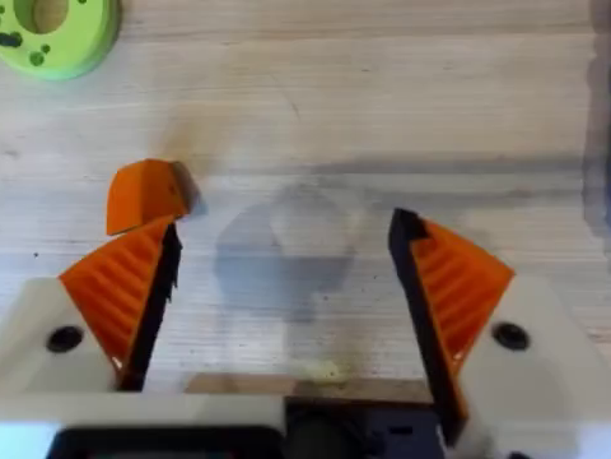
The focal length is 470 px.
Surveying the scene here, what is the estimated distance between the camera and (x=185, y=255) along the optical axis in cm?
33.4

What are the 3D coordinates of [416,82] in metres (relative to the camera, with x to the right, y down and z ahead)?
(0.078, -0.104, 0.332)

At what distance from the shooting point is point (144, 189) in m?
0.28

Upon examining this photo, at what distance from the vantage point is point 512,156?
1.089 ft

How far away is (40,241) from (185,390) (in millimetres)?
154

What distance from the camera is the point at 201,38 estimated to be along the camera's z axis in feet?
1.09

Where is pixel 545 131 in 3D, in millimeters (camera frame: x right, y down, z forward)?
(165, -67, 331)

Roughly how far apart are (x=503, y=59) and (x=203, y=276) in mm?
260

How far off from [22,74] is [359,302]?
30.1 centimetres

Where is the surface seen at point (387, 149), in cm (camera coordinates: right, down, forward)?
(5.7, -5.6, 33.3)

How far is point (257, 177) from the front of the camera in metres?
0.33

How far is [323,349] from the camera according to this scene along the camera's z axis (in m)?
0.34

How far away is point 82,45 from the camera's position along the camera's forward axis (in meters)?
0.31

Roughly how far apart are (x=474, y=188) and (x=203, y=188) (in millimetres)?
192

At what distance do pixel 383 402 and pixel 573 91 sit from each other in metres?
0.25

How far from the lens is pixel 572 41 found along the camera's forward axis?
0.33 metres

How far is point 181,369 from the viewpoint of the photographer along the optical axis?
0.34 meters
